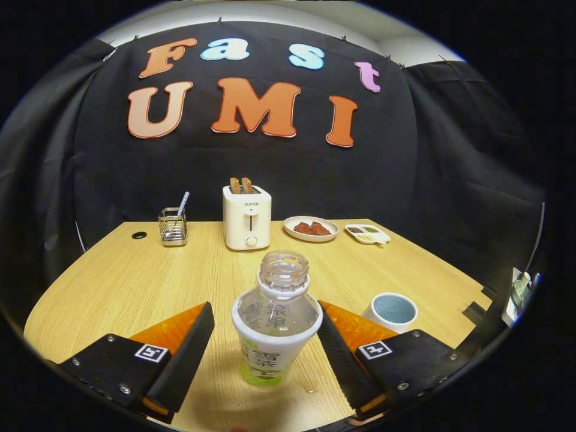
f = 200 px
The distance from the camera to the small divided dish at pixel (367, 233) is 71 cm.
From the wooden table at pixel (132, 282) to the pale blue cup at pixel (394, 311) it is 45 cm.
Of the two, the white toaster at pixel (246, 217) and the wooden table at pixel (132, 282), the farther is the white toaster.
